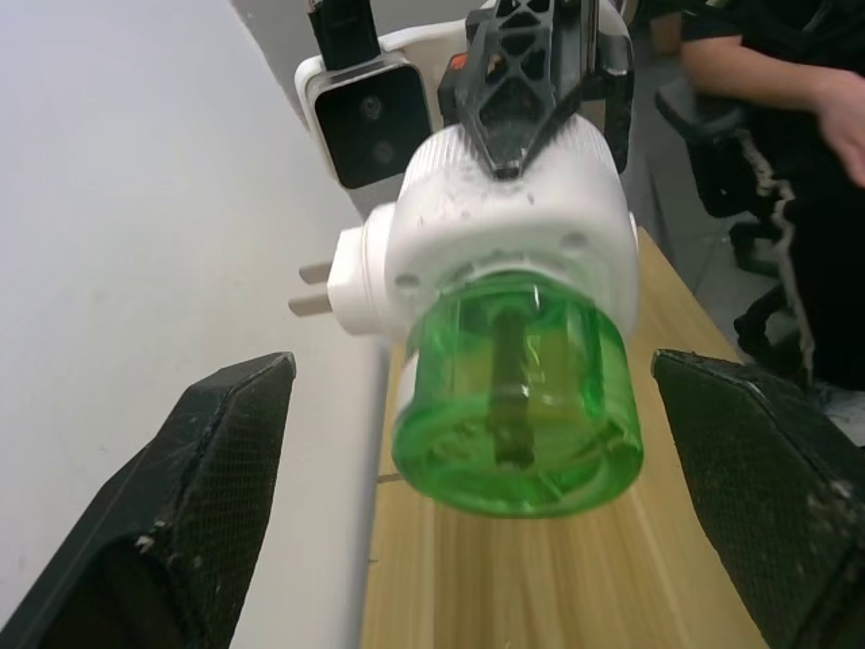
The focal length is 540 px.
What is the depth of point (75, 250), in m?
0.276
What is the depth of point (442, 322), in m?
0.097
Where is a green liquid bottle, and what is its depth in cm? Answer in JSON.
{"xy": [518, 426], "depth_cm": 8.5}
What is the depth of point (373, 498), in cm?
44.7
